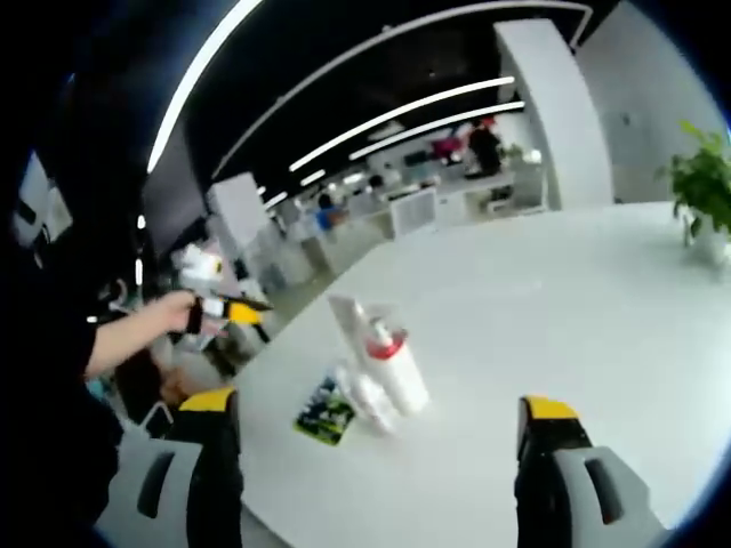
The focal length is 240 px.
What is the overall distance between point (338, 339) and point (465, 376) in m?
0.33

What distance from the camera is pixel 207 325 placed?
355mm

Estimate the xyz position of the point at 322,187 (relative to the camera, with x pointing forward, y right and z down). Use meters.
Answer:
(4.789, -1.227, -2.102)

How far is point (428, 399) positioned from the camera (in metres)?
0.32

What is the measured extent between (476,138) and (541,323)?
4118mm

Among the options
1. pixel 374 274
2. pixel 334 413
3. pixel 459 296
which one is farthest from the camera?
pixel 374 274

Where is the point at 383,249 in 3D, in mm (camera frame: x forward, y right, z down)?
(1158, 15, -175)

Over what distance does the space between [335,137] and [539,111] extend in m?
3.83

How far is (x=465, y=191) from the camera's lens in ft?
7.07

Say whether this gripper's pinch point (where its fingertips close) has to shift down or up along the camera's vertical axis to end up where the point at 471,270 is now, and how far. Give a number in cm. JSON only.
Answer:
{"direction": "up", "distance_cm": 9.9}

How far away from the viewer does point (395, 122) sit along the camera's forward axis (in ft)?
13.12

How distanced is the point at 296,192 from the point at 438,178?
3013 millimetres

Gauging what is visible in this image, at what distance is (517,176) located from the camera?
5.881 feet

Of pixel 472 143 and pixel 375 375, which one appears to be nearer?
pixel 375 375

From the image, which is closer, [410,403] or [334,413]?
[410,403]

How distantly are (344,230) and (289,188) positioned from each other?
2.92 metres

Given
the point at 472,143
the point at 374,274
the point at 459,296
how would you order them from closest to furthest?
the point at 459,296 < the point at 374,274 < the point at 472,143

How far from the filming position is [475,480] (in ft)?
0.61

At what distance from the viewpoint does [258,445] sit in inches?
12.82

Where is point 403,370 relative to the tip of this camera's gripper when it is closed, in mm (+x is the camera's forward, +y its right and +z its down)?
(147, 17, 45)

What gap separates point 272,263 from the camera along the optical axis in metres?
3.83

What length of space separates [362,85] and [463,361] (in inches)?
155.17

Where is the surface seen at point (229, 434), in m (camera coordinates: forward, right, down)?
(0.067, -0.058, 0.058)

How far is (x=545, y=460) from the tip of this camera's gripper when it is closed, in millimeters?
90

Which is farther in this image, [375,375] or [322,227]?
[322,227]

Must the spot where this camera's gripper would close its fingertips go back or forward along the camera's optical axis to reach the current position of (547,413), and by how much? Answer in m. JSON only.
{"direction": "back", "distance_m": 0.060}

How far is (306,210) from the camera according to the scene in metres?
4.70
